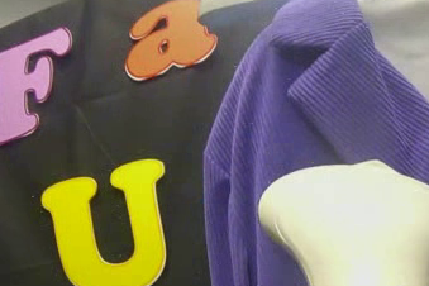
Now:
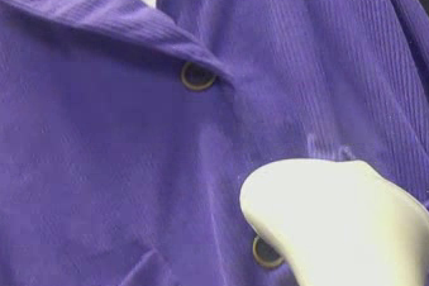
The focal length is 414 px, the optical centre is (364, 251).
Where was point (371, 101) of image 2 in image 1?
out of view
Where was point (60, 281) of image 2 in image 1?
out of view
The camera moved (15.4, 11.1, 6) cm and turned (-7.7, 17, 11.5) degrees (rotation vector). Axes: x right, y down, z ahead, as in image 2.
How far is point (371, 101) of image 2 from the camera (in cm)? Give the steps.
Match in image 1: out of view, so can't triangulate
Depth by eye ≈ 24.7 cm
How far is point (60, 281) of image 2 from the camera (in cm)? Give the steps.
Match in image 1: out of view, so can't triangulate
Depth by eye ≈ 20.6 cm
